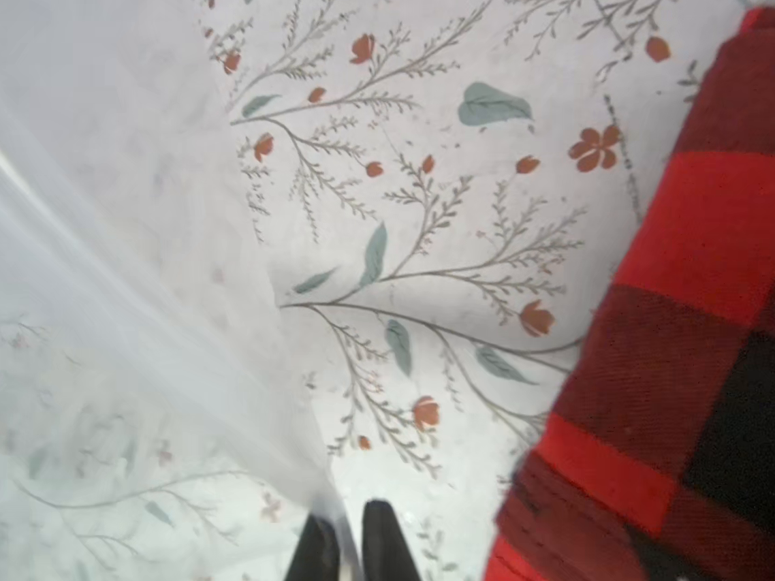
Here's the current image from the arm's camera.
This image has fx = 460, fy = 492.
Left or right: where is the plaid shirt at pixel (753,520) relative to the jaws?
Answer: right
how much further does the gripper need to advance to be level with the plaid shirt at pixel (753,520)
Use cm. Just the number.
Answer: 1.0
